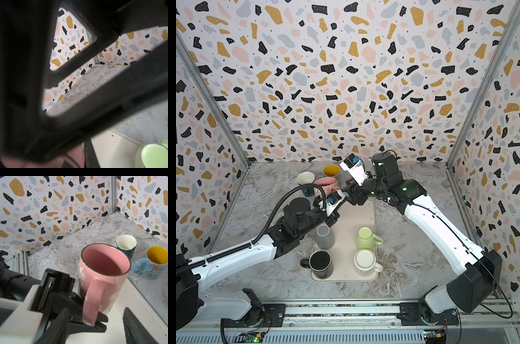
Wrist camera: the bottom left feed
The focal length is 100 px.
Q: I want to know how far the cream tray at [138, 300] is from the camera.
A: Approximately 376 mm.
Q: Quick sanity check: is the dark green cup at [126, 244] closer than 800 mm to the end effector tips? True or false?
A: True
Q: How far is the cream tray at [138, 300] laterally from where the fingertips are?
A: 171 mm to the right, roughly.
